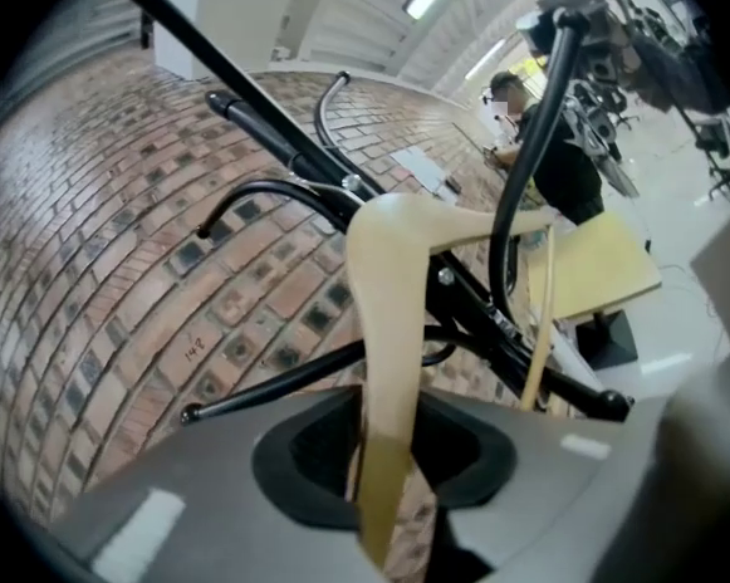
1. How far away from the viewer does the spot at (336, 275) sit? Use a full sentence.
From the viewpoint of this photo, the spot at (336, 275) is 366 mm away.
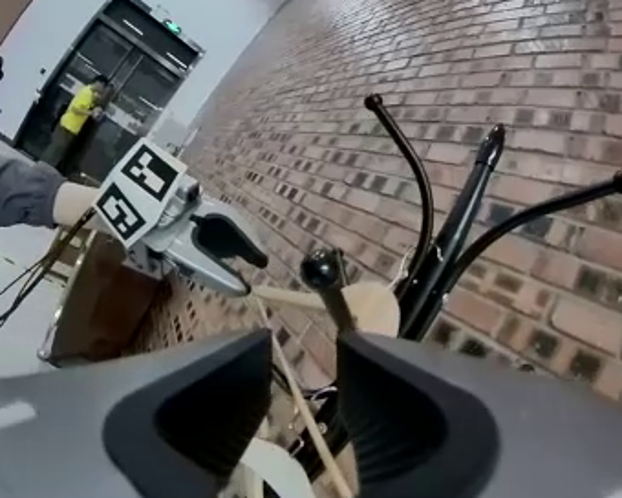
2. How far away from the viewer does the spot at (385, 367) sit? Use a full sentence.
From the viewpoint of this photo, the spot at (385, 367) is 86 mm away.
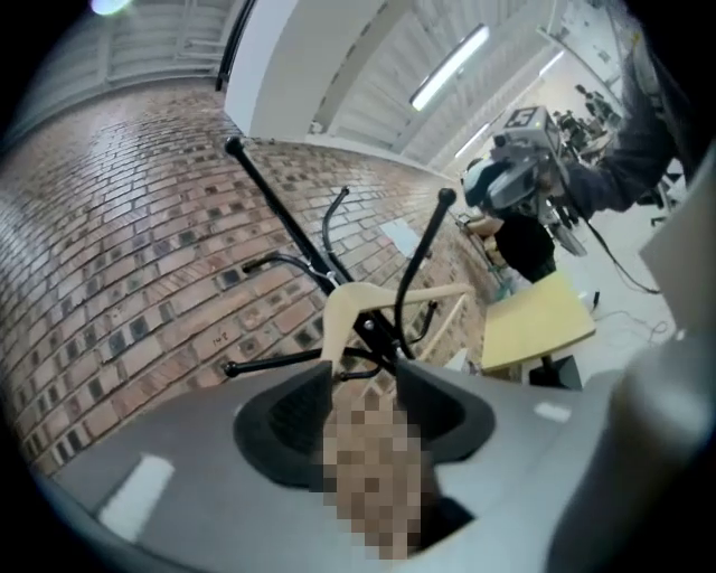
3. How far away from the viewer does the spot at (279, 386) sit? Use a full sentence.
From the viewpoint of this photo, the spot at (279, 386) is 55 mm away.
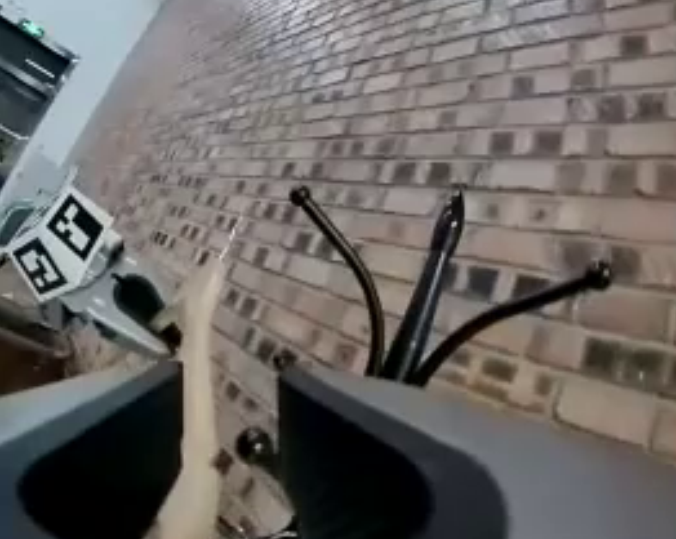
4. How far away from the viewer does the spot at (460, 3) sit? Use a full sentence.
From the viewpoint of this photo, the spot at (460, 3) is 828 mm away.
